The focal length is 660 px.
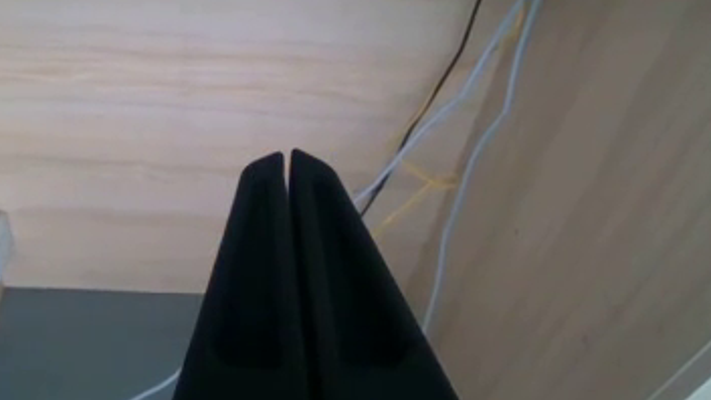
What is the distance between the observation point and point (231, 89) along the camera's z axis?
0.872 metres

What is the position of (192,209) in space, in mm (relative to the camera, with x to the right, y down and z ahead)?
(-248, 15, 1015)

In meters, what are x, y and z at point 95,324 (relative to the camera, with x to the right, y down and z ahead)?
(-0.432, 0.210, 1.083)

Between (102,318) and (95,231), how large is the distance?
16.3 centimetres

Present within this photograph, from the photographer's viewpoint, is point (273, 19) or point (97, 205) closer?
point (273, 19)

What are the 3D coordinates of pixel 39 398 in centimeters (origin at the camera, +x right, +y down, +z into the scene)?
(-48.5, 30.9, 98.5)

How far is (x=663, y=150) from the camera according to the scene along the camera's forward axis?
607 mm

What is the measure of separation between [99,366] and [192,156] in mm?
385

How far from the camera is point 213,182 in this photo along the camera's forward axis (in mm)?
981

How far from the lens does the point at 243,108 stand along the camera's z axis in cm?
89.3

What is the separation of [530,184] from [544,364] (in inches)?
7.68

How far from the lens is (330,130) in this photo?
0.941 metres

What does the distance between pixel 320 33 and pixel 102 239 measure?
0.494 m

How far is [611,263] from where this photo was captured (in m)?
0.661

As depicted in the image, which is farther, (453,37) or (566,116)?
(453,37)

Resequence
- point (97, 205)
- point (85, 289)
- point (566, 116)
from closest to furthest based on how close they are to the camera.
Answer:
point (566, 116) < point (97, 205) < point (85, 289)

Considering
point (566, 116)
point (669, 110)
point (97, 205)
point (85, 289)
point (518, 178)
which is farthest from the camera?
point (85, 289)

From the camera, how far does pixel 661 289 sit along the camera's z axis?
0.600 m

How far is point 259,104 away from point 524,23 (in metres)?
0.332

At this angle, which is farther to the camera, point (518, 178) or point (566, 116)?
point (518, 178)

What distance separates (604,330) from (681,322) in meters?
0.094

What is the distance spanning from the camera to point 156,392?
1034mm

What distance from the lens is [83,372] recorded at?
1027mm
